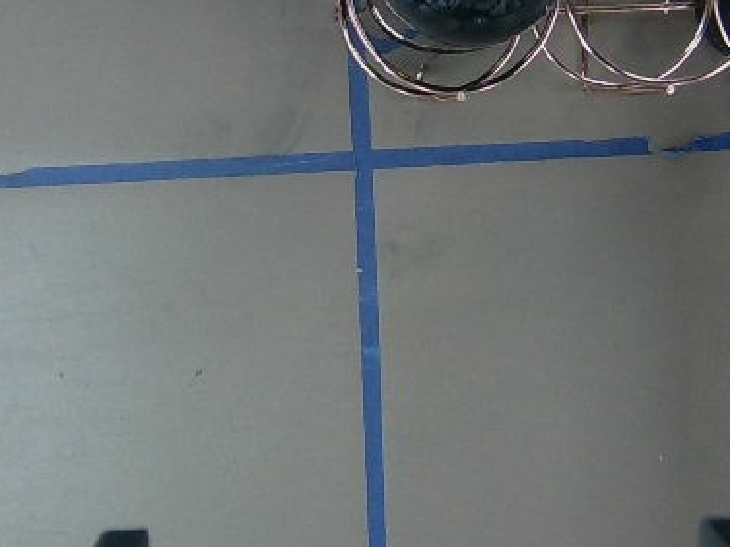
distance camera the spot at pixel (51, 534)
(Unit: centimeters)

49.7 centimeters

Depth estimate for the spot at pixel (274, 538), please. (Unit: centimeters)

50.5 centimeters

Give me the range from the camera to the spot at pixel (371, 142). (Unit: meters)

0.469 meters

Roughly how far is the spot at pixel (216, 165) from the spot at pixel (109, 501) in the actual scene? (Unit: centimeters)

19.2 centimeters

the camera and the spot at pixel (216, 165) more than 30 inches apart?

no

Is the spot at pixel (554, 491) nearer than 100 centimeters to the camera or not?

yes

